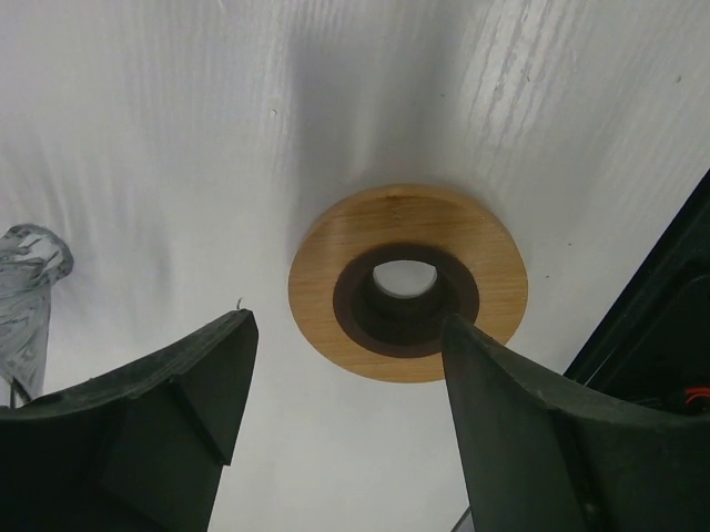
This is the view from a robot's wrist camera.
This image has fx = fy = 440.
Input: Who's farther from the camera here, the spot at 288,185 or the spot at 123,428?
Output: The spot at 288,185
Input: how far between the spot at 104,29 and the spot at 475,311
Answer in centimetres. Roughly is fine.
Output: ~18 cm
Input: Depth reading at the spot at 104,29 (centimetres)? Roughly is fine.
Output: ~15 cm
